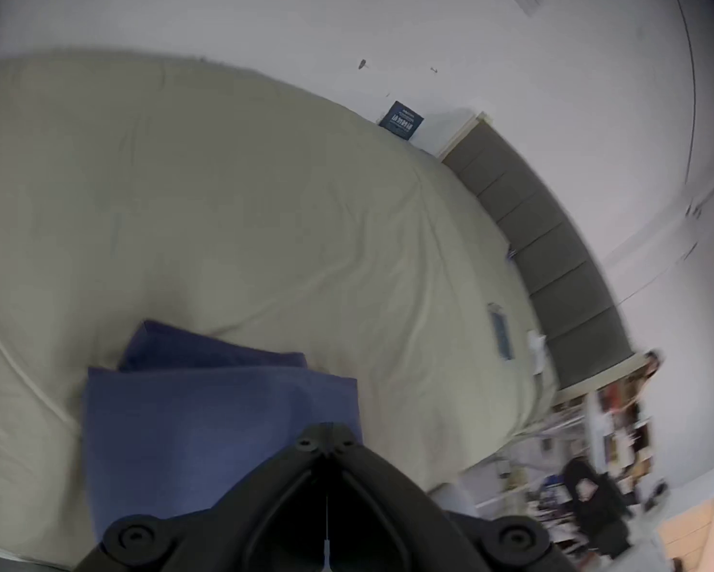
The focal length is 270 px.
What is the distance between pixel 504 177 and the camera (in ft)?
3.337

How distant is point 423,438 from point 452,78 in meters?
1.311

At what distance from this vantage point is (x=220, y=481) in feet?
0.455

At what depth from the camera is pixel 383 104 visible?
1.032 m

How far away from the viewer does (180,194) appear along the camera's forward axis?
0.861 feet

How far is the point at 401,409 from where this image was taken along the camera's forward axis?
35.1cm

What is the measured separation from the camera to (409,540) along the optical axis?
0.136ft

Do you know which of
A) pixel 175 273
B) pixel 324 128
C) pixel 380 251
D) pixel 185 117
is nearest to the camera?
pixel 175 273

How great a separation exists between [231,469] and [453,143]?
1506 mm

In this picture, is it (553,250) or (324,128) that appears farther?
(553,250)

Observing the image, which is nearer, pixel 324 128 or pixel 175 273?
pixel 175 273

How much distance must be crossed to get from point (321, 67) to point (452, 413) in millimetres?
1170

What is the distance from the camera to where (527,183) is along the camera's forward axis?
941 millimetres

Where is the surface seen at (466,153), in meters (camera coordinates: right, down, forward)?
(0.537, -0.641, 1.179)

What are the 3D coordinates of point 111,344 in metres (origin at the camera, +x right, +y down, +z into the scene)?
(-0.192, 0.043, 0.152)

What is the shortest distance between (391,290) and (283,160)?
0.295 meters

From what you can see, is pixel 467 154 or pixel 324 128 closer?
pixel 324 128

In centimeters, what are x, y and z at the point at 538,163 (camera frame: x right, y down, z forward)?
(116.8, -78.5, 140.8)

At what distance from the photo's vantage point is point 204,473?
0.135 metres

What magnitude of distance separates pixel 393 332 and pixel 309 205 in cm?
23.8

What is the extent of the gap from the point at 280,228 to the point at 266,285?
96 mm

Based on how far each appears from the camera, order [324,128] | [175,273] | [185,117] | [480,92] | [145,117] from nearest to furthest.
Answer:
[175,273] < [145,117] < [185,117] < [324,128] < [480,92]

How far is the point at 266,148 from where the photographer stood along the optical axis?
423 millimetres
